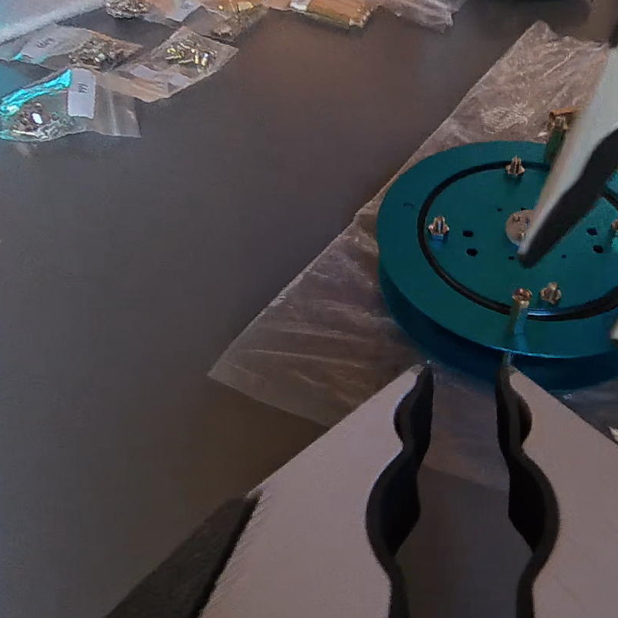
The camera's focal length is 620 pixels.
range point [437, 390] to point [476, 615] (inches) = 3
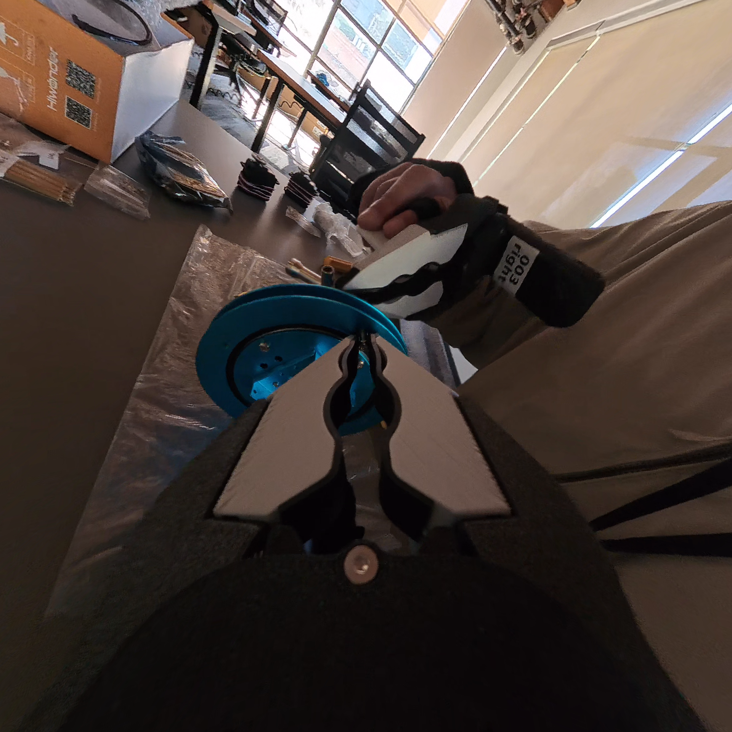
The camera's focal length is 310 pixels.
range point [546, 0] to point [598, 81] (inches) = 87
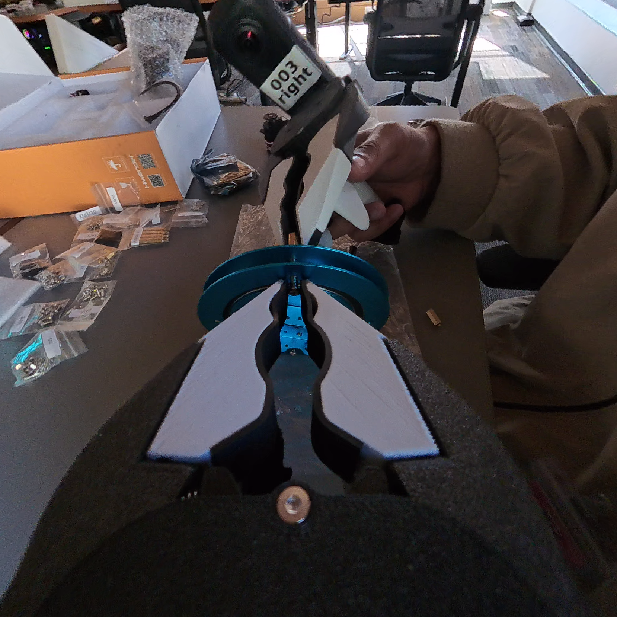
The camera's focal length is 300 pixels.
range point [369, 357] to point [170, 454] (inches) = 2
